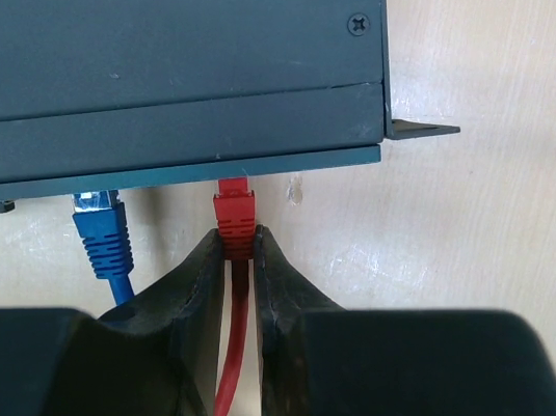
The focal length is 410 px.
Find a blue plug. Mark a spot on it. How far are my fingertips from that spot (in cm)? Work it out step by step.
Where the fingertips would meet: pixel (240, 237), depth ≈ 14.9 cm
Blue plug: pixel (99, 217), depth ≈ 12.2 cm
Forward = object depth - fingertip depth = 12.2 - 14.9 = -2.7 cm
Right of the fingertips ≈ -4.1 cm
Down from the fingertips ≈ -0.9 cm
Straight-line distance = sqrt(forward^2 + right^2 + down^2) = sqrt((-2.7)^2 + (-4.1)^2 + (-0.9)^2) = 5.0 cm
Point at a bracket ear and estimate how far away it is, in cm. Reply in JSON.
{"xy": [396, 129], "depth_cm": 11.4}
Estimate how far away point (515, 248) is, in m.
0.162
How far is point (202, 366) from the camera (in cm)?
8.2
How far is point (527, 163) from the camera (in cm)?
15.5
